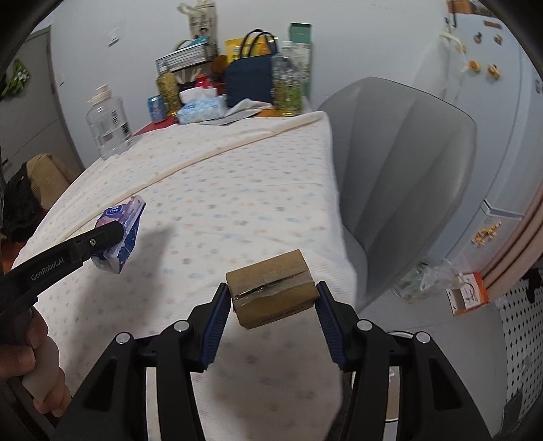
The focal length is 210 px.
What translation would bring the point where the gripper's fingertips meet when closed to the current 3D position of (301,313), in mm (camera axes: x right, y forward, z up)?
(24, 40, -33)

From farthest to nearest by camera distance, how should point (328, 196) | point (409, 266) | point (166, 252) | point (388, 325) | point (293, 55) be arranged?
point (388, 325) > point (293, 55) > point (409, 266) > point (328, 196) > point (166, 252)

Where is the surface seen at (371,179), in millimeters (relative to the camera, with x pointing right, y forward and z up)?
(272, 508, 145)

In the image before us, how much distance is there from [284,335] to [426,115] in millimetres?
516

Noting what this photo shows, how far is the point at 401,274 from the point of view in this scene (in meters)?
0.381

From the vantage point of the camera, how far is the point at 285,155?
0.357 m

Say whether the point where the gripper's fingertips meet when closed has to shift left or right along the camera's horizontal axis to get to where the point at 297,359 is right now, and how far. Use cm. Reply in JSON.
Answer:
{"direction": "right", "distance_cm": 1.9}

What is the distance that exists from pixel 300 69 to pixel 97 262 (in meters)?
0.610

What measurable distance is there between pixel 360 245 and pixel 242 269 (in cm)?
54.9

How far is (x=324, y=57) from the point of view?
2.183 feet

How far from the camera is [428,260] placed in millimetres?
856

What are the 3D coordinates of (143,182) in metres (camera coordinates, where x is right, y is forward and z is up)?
(-0.228, 0.315, 0.089)

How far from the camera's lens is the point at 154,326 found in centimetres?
15.9

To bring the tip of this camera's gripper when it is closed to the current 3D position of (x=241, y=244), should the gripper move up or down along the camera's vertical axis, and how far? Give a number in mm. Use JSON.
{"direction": "up", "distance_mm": 24}

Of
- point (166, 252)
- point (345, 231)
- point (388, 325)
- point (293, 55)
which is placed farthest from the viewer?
point (388, 325)

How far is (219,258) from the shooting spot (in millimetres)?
211

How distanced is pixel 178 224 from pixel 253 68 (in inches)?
22.33

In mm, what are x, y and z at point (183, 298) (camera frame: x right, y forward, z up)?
(-84, 180, -63)

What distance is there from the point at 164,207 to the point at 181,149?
19.7 cm

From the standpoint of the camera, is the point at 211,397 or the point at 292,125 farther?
the point at 292,125

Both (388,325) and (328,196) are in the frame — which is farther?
(388,325)

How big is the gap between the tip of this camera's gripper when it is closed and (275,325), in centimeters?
5.3

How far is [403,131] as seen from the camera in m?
0.391

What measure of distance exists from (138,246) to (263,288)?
7.98 inches

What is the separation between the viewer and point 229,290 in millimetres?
111

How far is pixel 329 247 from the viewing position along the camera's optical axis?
0.217 metres

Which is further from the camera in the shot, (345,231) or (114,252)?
(345,231)
